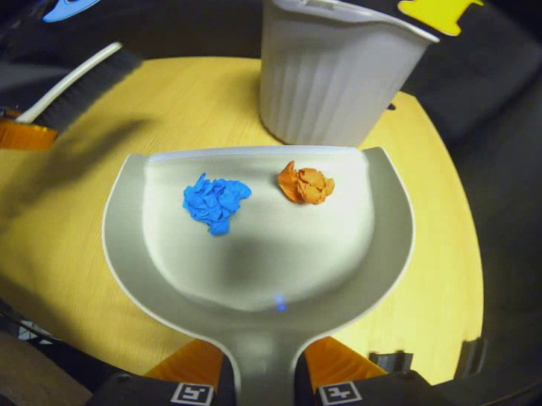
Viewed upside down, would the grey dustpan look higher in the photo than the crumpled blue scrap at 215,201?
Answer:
Yes.
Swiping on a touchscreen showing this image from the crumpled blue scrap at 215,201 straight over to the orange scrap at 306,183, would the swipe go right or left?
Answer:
Right.
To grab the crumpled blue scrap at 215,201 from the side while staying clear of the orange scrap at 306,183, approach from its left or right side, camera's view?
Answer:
Left.
